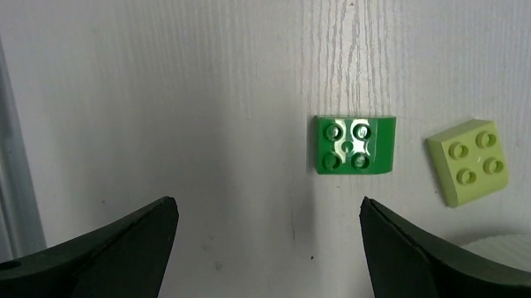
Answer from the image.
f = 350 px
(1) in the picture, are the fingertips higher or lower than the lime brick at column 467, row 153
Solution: Lower.
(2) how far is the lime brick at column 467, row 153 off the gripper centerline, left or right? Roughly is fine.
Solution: Right by 0.11 m.
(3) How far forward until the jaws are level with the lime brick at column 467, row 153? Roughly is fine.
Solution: 0.04 m.
